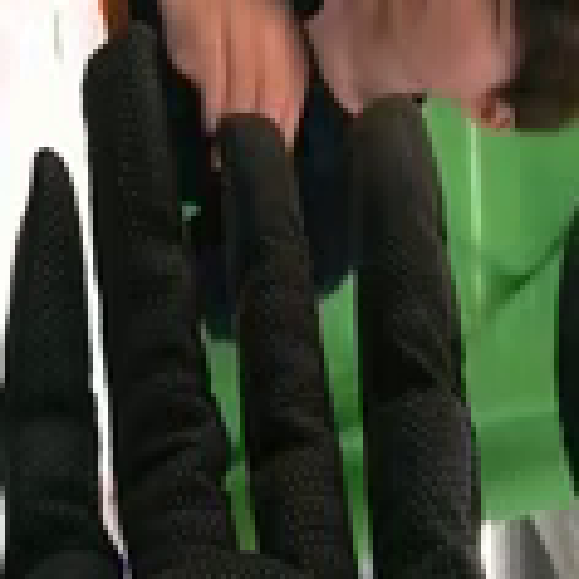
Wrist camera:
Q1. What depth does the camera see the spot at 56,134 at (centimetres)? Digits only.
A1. 30.0

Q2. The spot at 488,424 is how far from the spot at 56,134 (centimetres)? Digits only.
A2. 131.3

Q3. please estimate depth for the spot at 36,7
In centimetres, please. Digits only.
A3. 28.8

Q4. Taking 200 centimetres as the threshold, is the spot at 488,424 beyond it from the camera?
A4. no

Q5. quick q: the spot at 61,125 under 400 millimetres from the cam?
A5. yes

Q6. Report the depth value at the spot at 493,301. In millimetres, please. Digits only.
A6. 1404

